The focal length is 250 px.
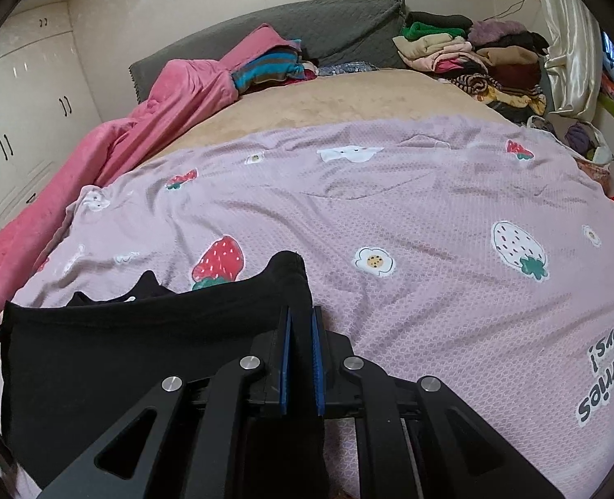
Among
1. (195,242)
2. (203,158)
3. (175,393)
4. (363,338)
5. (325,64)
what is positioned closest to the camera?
(175,393)

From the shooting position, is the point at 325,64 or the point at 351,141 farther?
the point at 325,64

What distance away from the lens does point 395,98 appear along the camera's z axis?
625 millimetres

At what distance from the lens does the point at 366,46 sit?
4.023 feet

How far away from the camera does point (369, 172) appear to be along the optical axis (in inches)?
11.33

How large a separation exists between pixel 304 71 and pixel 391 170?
1.268 metres

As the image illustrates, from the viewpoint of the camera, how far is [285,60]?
3.631ft

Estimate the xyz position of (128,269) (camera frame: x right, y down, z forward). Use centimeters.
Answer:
(-20.8, 2.3, 23.8)

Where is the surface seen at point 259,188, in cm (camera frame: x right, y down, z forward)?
(-5.9, -7.5, 30.2)

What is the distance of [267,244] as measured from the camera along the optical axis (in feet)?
0.751

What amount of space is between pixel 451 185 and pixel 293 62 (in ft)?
4.404

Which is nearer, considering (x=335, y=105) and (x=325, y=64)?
(x=335, y=105)

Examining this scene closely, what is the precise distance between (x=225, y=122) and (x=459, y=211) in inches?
31.10

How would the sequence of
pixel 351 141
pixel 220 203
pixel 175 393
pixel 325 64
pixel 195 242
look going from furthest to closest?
pixel 325 64
pixel 351 141
pixel 220 203
pixel 195 242
pixel 175 393

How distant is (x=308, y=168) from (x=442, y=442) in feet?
1.038

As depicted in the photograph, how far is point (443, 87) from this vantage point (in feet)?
2.331

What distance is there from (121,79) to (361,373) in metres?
2.764

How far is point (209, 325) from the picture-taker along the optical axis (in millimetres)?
141

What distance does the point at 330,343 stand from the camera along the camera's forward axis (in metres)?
0.089

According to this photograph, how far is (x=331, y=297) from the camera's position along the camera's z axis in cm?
17.4

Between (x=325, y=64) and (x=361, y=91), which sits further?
(x=325, y=64)

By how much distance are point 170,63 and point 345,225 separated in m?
1.448

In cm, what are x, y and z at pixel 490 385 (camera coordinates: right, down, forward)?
(11.2, 8.2, 10.5)
